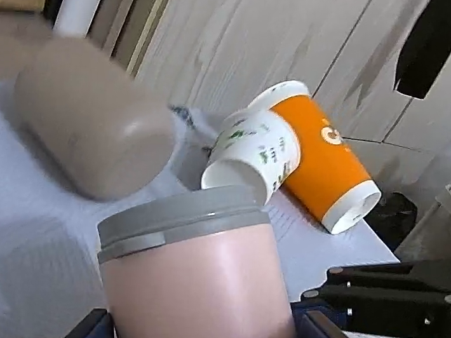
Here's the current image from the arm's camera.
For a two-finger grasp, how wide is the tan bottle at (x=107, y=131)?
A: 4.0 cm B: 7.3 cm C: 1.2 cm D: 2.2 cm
B
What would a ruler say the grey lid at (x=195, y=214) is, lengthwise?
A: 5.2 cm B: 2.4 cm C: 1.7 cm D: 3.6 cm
A
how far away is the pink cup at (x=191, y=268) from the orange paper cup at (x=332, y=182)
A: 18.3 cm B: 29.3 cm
B
